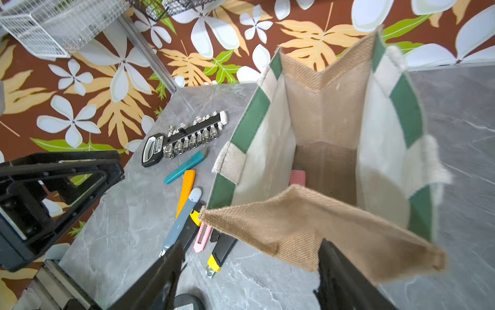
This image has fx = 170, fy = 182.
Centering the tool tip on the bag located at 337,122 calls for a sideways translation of 16.9 centimeters to the right.
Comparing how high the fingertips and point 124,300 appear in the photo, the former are higher.
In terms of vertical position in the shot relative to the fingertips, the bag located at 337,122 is further up.
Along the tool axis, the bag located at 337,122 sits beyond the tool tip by 25.5 centimeters.
